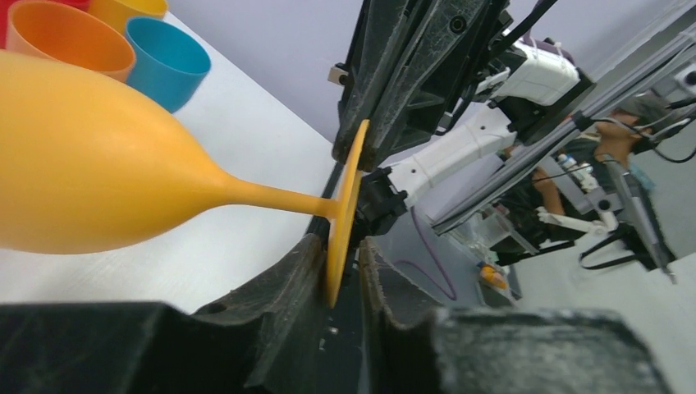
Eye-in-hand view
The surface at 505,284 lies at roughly 37 in from the camera.
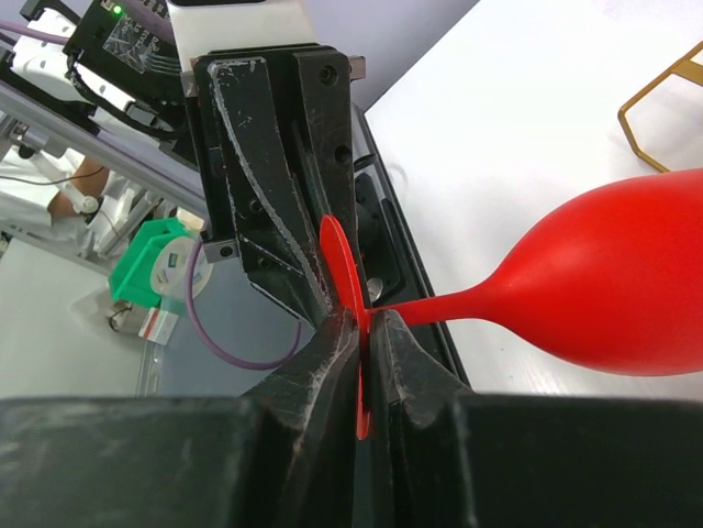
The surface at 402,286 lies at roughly 19 in from the camera.
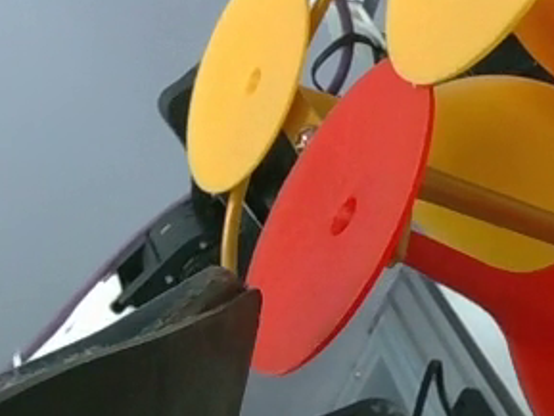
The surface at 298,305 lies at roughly 7 in from the camera.
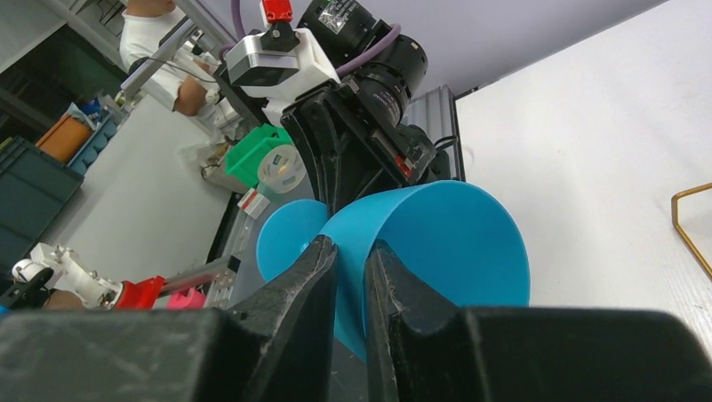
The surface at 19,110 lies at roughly 90 in from the camera.
